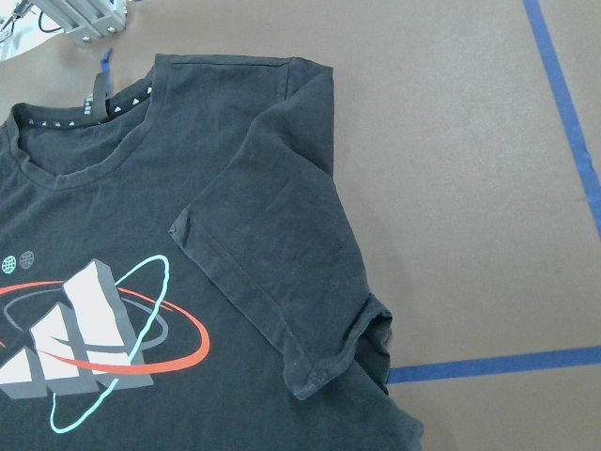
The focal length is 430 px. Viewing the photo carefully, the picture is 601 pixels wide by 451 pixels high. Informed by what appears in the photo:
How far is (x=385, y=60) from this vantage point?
36.0 cm

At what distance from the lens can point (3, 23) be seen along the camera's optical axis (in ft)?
2.241

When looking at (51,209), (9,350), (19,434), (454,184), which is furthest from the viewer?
(51,209)

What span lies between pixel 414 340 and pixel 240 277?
0.444 ft

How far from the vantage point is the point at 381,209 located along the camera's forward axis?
324mm

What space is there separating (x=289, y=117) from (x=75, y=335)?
26.1 centimetres

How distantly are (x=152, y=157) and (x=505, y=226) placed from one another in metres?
0.302

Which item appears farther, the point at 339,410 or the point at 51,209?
the point at 51,209

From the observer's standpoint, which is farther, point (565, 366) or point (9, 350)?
point (9, 350)

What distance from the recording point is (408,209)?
1.042 feet

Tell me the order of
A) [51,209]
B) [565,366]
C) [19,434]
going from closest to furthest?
1. [565,366]
2. [19,434]
3. [51,209]

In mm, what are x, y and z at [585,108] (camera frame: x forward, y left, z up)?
(299, -196, 80)

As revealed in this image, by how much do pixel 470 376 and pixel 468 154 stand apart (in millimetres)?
153

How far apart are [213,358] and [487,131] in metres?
0.264

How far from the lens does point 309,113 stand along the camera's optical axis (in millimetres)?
347

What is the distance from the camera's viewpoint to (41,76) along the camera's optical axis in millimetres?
490

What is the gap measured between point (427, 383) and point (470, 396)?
26 mm

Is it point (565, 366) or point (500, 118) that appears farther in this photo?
point (500, 118)

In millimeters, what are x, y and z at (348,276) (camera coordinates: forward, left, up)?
(290, -32, -35)

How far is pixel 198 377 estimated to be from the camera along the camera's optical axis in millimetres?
328

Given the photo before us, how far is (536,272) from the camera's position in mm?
279

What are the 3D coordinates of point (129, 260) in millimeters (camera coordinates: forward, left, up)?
(379, 150, -32)

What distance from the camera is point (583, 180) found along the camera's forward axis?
0.286m
